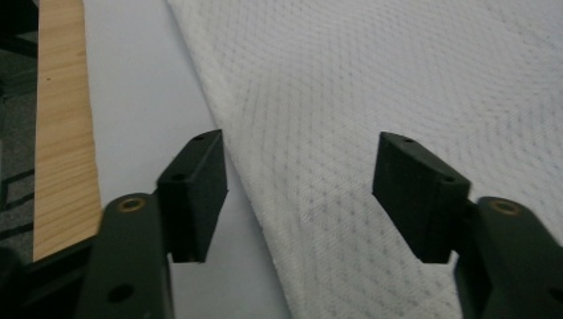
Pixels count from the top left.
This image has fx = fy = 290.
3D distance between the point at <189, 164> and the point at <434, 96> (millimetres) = 137
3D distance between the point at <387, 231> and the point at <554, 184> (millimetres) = 84
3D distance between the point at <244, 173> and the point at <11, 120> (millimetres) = 1150
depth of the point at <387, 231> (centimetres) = 11.9
